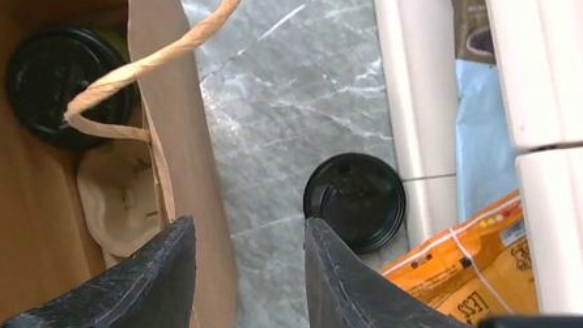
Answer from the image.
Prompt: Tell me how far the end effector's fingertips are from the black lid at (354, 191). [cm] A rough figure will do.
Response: 33 cm

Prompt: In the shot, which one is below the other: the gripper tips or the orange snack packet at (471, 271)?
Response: the orange snack packet at (471, 271)

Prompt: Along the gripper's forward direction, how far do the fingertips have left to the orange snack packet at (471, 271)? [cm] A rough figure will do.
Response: 12 cm

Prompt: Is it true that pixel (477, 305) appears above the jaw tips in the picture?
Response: no

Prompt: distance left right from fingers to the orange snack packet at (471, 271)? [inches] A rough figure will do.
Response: right: 7 in

